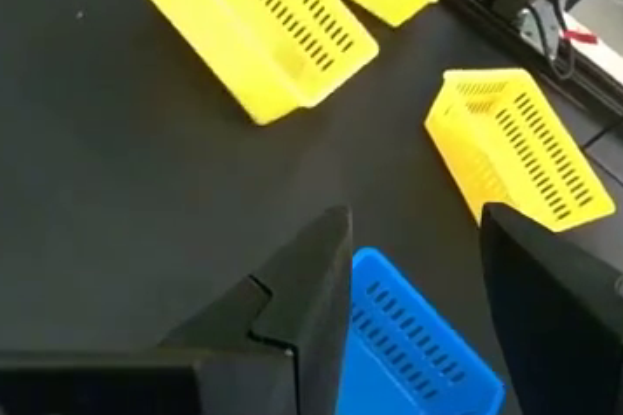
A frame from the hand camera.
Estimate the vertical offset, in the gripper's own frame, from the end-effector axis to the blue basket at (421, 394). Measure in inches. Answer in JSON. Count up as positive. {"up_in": -8.0}
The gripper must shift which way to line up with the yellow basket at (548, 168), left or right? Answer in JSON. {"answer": "right"}
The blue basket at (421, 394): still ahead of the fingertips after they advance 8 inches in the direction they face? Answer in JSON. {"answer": false}
